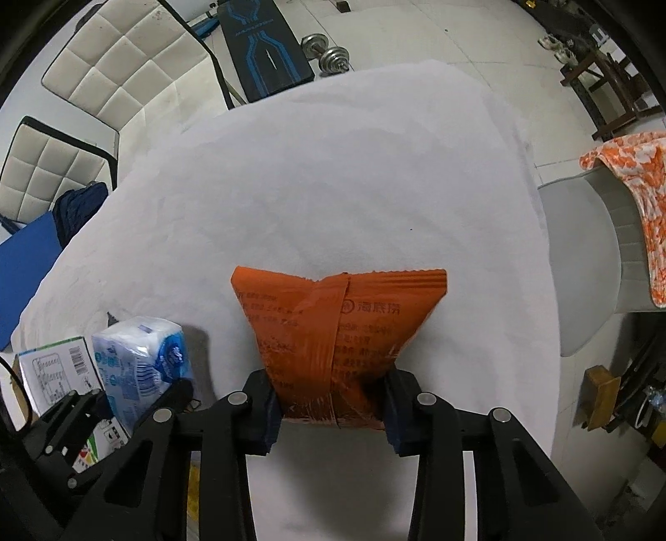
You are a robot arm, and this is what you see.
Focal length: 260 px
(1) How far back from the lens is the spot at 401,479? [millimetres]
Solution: 148 mm from the camera.
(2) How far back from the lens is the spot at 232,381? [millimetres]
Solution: 162 mm from the camera.
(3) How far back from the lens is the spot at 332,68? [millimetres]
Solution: 790 mm from the camera.
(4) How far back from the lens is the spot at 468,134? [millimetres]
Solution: 141 mm from the camera.
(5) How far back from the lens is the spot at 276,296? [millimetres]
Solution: 85 mm from the camera.
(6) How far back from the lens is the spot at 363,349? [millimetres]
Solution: 75 mm from the camera.
